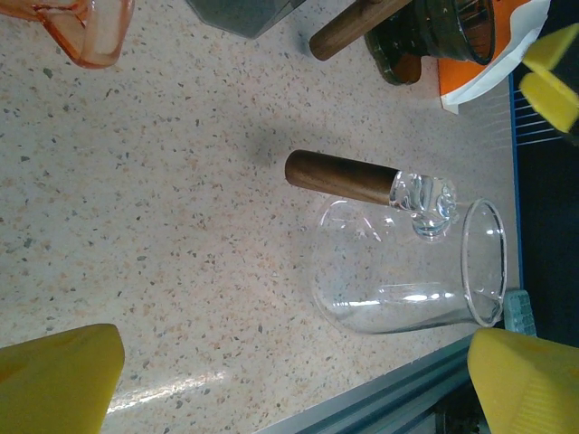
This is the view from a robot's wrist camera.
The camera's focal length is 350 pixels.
between point x=61, y=131 and the wooden handle at x=338, y=177 which is further from camera
The wooden handle at x=338, y=177
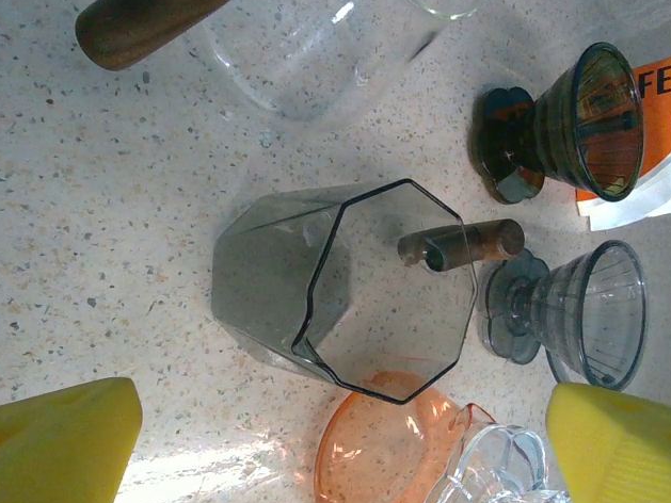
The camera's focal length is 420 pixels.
between point x=560, y=263 and the green dripper at x=592, y=124 which is further from camera
Point x=560, y=263
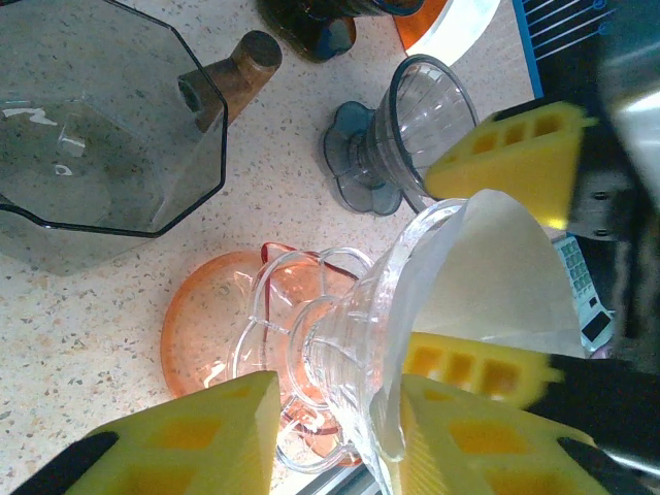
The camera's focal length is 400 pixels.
between point x=63, y=310 and point x=447, y=60 which is further from camera
Point x=447, y=60
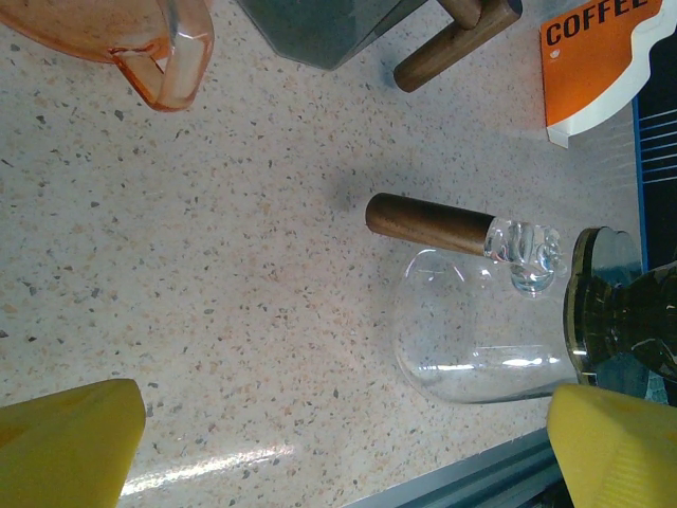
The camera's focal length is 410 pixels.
between point x=93, y=242 and point x=112, y=441 which is further from camera
Point x=93, y=242
